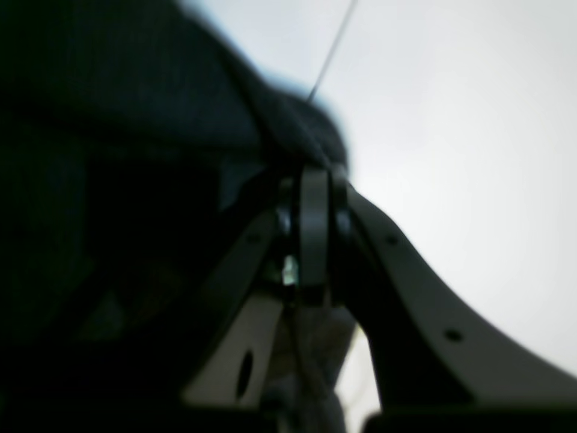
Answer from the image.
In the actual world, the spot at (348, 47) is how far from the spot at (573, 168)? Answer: Roughly 14.7 centimeters.
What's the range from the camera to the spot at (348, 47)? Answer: Roughly 12.1 centimeters.
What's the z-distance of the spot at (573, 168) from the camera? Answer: Roughly 16.7 centimeters.
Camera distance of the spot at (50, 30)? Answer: Roughly 9.7 centimeters.
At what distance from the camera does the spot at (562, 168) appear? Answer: Roughly 16.5 centimeters.
